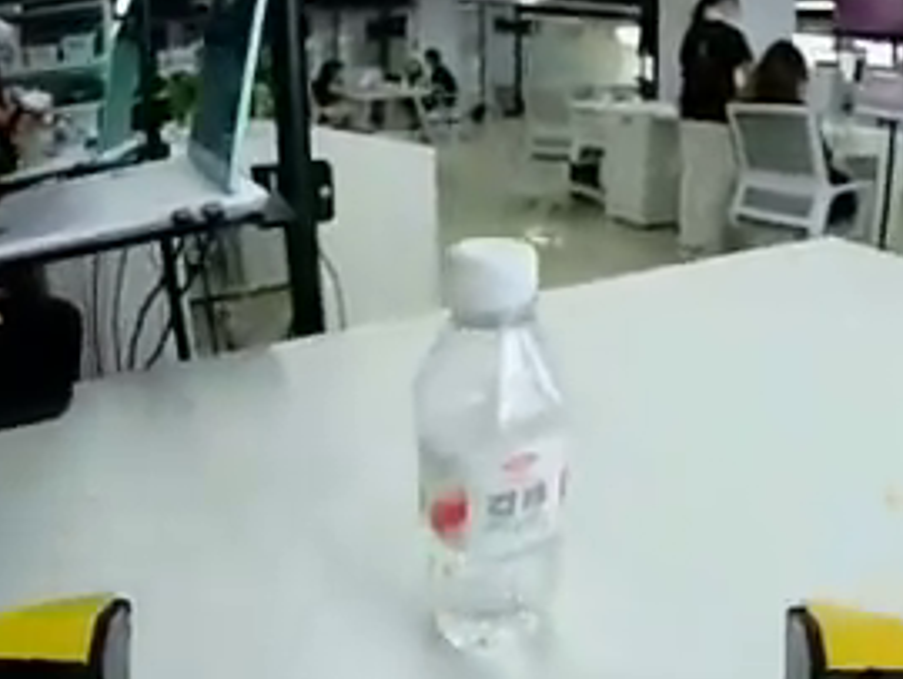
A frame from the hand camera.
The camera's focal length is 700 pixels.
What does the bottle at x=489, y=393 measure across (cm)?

5.7 cm

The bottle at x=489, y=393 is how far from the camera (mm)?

247 mm

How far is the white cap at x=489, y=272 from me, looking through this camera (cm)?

24.2 cm

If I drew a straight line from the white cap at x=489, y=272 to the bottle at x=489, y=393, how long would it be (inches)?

1.7 in

